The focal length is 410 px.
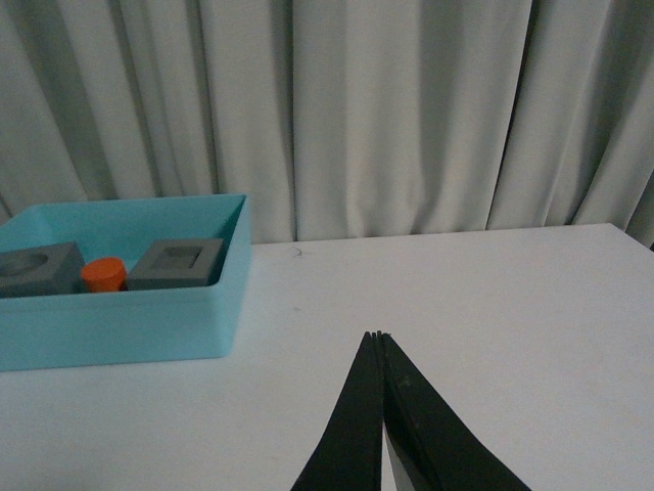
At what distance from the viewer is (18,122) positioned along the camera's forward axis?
0.537 meters

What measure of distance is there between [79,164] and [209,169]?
193mm

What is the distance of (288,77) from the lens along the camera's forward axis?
0.549 metres

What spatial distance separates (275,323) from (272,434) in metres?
0.153

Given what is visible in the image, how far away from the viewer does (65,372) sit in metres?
0.447

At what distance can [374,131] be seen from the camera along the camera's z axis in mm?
588

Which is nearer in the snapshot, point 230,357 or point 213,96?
point 230,357

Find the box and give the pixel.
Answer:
[112,327]

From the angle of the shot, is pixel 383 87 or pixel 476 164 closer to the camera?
pixel 383 87

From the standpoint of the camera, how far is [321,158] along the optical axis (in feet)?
1.928

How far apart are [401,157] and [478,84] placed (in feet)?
0.464

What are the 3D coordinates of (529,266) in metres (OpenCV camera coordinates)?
(0.297, 0.024, 0.595)

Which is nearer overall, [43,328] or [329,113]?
[43,328]

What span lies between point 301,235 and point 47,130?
1.275ft

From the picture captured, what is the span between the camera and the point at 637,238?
2.317 feet

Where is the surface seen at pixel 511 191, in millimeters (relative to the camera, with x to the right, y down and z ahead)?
(294, -94, 648)

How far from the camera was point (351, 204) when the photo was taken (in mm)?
640

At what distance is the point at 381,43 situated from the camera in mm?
525
